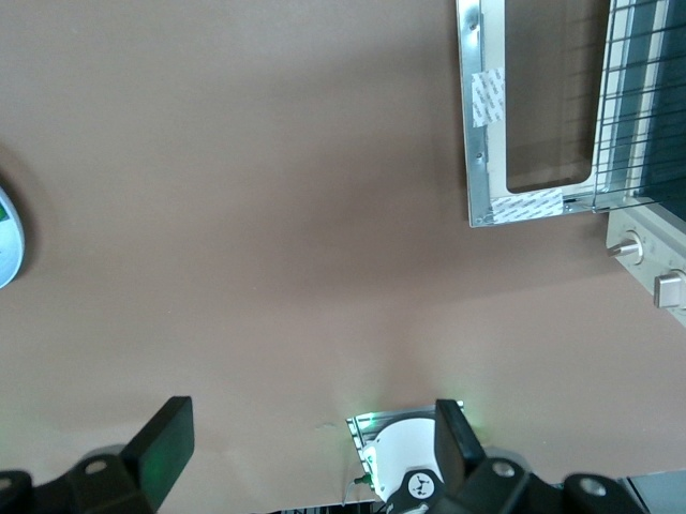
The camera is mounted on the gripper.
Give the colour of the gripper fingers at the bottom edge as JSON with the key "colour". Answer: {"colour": "black"}
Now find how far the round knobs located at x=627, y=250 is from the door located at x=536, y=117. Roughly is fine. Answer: 17 cm
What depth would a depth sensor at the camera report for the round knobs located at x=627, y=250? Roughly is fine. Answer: 42 cm
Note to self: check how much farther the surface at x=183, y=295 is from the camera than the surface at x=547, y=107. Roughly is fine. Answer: 13 cm
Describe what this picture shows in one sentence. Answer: A black gripper is above a plain beige surface, with an open toaster oven at the upper right, part of a round pale blue object at the left edge, and a white and black device at the bottom.
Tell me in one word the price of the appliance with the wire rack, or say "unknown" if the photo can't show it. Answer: Unknown
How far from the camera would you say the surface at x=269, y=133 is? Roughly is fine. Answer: 45 cm
